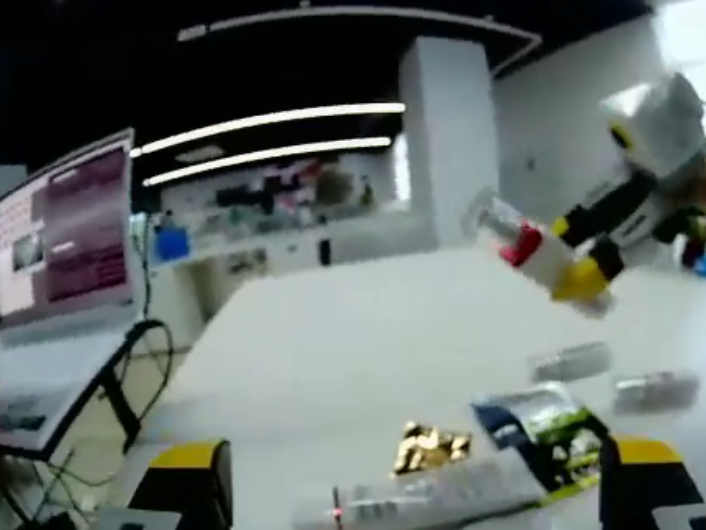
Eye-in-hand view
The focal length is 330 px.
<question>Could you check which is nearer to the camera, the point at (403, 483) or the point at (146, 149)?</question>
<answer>point at (403, 483)</answer>
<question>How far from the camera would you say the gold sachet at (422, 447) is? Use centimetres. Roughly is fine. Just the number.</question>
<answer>25</answer>
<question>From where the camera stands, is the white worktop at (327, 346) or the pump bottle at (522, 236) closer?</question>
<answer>pump bottle</answer>
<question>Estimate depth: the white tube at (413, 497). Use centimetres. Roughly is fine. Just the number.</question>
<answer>18</answer>
